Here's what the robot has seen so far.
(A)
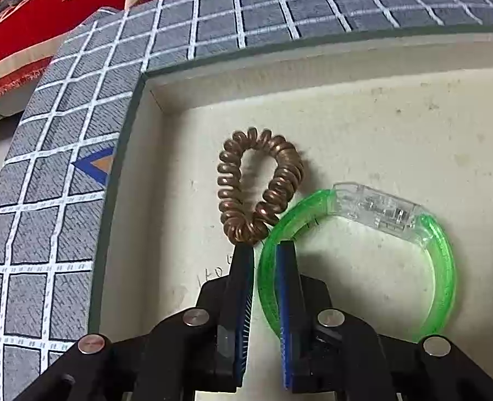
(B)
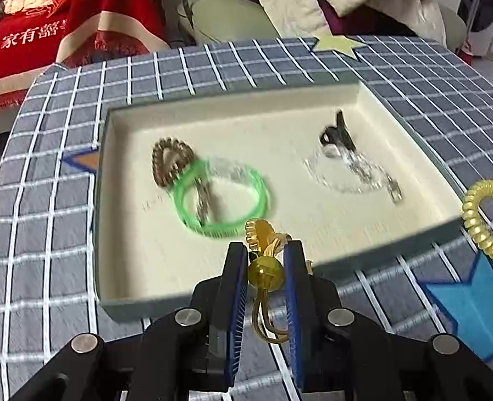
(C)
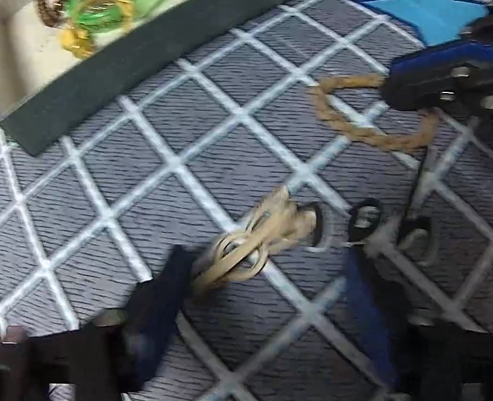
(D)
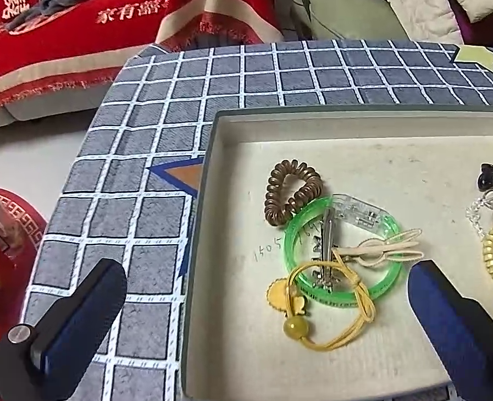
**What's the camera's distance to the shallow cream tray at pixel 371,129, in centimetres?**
27.0

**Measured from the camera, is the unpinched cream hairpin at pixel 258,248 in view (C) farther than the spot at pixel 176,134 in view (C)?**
No

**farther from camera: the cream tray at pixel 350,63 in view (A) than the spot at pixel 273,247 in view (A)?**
Yes

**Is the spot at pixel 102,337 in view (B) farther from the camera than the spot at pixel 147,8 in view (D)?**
No

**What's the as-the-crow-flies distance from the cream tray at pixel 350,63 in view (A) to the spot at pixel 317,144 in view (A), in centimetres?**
5.4

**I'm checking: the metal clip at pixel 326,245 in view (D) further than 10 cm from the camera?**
Yes

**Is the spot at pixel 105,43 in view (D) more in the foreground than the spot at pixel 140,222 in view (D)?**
No

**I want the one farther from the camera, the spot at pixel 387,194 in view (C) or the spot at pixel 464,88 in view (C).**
spot at pixel 387,194 in view (C)

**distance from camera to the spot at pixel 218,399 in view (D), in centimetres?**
16.3

